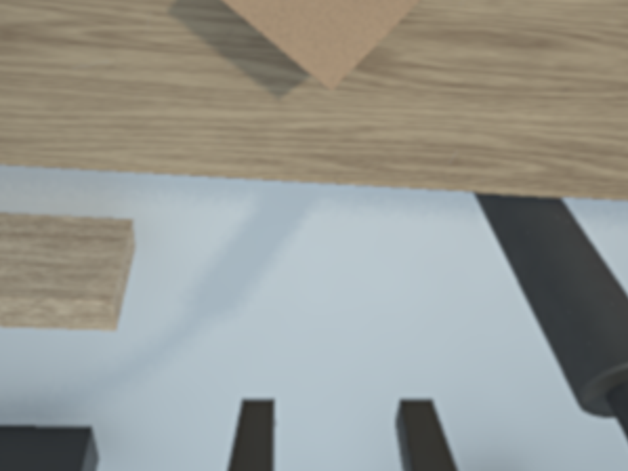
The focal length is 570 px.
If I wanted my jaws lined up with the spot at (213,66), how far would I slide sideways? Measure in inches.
left by 2.1
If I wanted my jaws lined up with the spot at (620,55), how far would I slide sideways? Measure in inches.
right by 7.1
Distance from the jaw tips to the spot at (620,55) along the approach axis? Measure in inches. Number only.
9.9
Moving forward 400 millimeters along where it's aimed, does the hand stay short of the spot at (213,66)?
no
